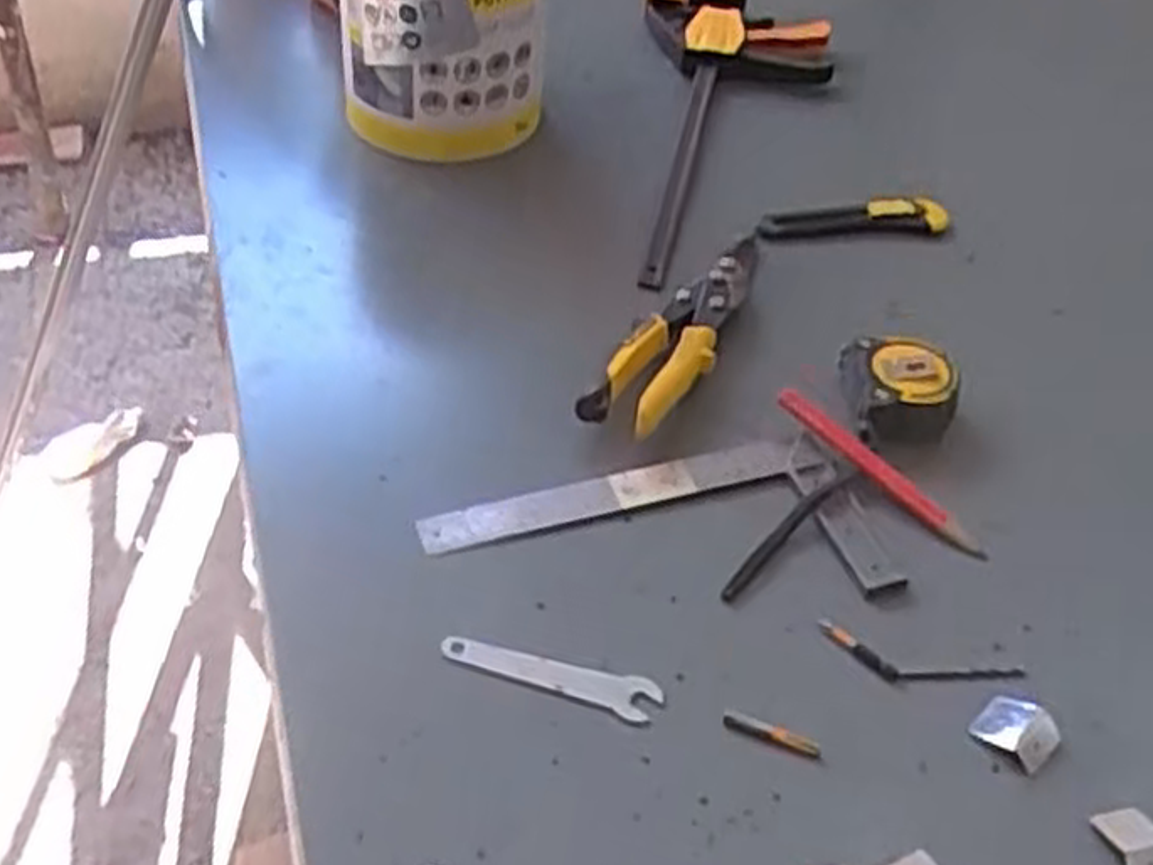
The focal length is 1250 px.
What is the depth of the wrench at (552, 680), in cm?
64.1
